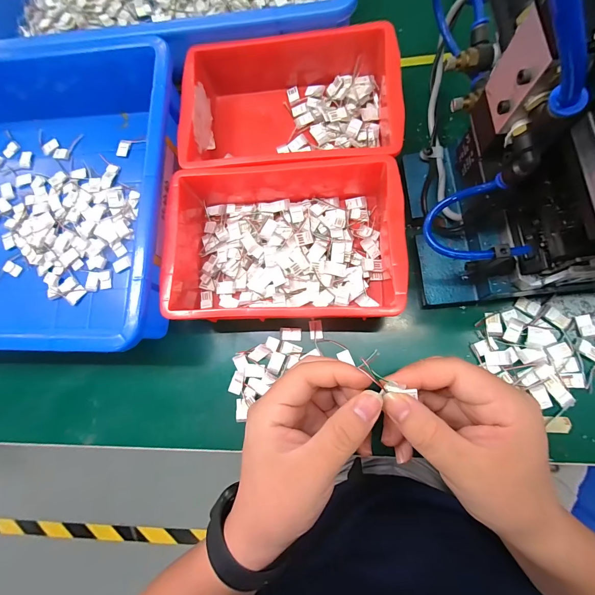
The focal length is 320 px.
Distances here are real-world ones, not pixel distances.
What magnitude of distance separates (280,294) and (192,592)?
0.238 metres

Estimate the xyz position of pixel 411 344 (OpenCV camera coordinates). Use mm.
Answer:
(103, 42, 289)

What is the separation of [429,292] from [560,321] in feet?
0.362

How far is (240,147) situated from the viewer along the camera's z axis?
341 mm

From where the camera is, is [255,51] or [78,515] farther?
[78,515]

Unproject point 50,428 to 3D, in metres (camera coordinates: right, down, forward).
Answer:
(-0.235, 0.124, 0.304)

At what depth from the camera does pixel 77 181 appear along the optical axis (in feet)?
1.136

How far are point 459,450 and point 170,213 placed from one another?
0.895 ft

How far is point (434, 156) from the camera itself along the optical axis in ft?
0.963

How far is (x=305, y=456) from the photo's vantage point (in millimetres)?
187

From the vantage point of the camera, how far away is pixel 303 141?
32.7cm

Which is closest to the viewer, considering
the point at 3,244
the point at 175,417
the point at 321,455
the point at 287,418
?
the point at 321,455

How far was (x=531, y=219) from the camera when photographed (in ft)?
0.776

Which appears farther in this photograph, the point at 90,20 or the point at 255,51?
the point at 90,20

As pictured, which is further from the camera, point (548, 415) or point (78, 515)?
point (78, 515)

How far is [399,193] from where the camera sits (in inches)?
9.97

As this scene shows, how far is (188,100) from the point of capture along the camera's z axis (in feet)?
0.955

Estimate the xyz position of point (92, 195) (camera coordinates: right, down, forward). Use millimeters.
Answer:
(-218, -108, 339)

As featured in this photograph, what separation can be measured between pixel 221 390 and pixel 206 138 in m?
0.246

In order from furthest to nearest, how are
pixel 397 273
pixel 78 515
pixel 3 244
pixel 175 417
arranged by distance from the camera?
pixel 78 515 → pixel 3 244 → pixel 175 417 → pixel 397 273

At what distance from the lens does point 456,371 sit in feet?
0.641

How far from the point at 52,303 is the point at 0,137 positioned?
211 millimetres

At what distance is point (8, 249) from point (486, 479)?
467 millimetres
